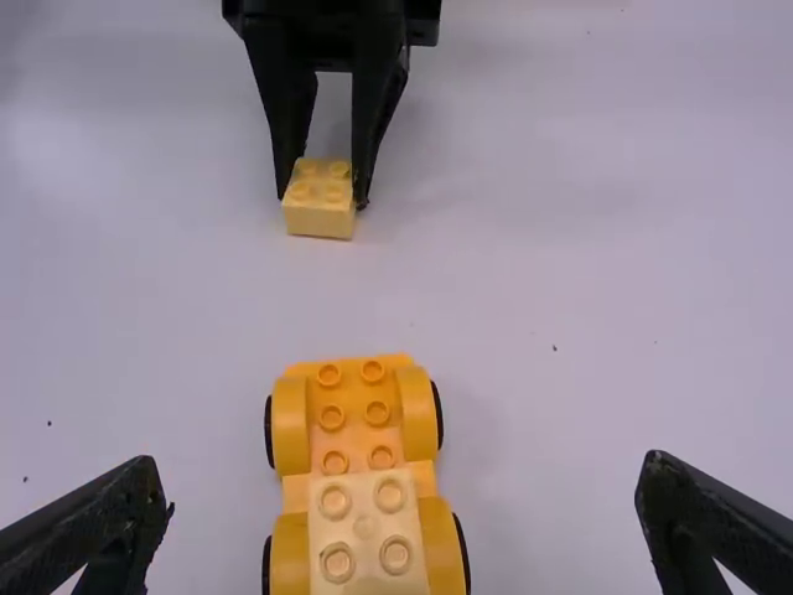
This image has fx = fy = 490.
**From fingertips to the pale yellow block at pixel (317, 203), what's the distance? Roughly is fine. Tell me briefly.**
Around 0.16 m, I'd say.

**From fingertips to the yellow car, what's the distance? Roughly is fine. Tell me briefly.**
Around 0.08 m, I'd say.

